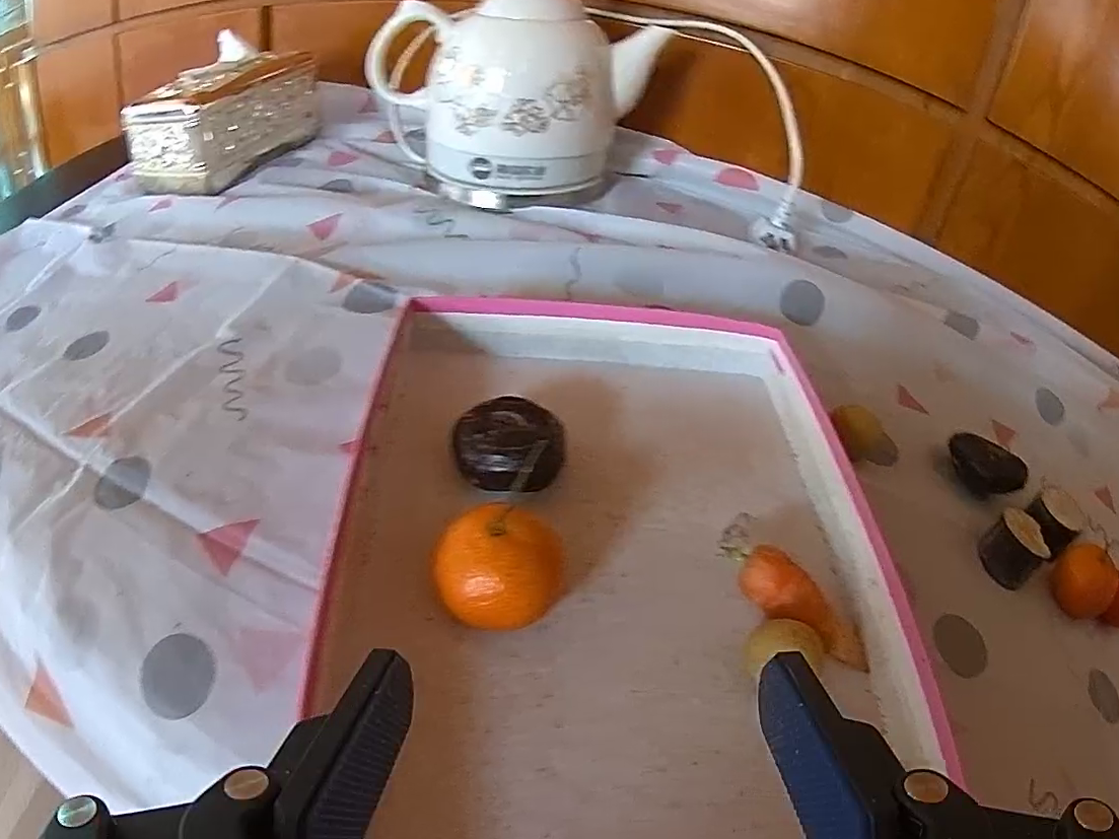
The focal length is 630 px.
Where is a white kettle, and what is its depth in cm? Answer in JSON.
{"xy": [523, 99], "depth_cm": 37.1}
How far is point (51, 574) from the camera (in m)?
0.183
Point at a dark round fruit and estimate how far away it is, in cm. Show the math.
Position in the image: (500, 433)
Edge pixels: (450, 444), (564, 444)
Span in pixels = 564 - 450 = 114 px
Actual span ≈ 4.3 cm
Distance from the camera = focal length · actual span / span in pixels = 630 · 4.3 / 114 = 23.8 cm
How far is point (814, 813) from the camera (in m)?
0.081
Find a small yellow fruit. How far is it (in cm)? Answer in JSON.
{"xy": [777, 635], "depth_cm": 19.0}
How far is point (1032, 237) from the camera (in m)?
0.425
